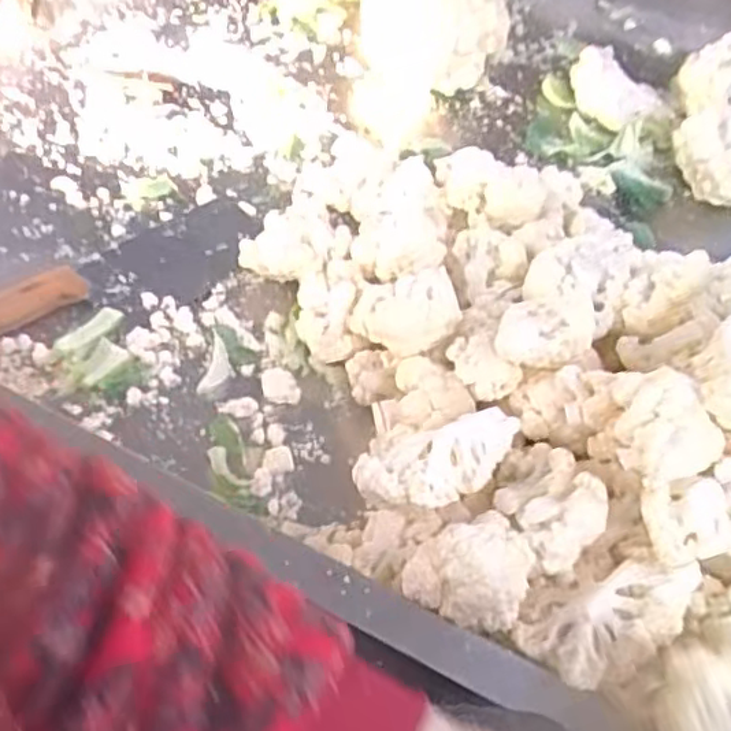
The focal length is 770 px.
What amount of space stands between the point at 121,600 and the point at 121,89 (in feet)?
2.441

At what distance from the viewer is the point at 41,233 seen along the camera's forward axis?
72.9cm

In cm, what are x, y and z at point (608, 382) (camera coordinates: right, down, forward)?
(16.3, 1.1, 51.5)

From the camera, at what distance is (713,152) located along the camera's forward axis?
2.809ft

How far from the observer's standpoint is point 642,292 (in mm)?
598

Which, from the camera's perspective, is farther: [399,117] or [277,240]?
[399,117]

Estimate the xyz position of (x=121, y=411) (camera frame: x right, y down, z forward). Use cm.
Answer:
(-19.3, 3.6, 60.7)

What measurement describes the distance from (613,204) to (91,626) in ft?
2.420

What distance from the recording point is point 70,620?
0.926 feet

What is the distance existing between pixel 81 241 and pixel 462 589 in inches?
19.15

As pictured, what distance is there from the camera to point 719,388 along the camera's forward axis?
1.484 feet

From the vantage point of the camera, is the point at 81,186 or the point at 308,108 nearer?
the point at 81,186

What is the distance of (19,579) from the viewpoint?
0.283 metres

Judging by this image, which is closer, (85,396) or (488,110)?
(85,396)

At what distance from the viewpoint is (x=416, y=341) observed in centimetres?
59.3

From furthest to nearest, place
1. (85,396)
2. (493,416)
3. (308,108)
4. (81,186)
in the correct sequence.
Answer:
(308,108)
(81,186)
(85,396)
(493,416)

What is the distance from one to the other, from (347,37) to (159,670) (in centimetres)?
95.7

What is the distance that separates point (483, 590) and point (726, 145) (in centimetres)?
64.5

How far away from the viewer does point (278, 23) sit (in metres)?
1.044

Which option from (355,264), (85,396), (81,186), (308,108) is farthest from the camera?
(308,108)

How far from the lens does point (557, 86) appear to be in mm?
1008

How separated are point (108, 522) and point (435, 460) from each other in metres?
0.238

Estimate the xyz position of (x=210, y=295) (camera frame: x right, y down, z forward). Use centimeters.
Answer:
(-14.1, -6.4, 69.7)
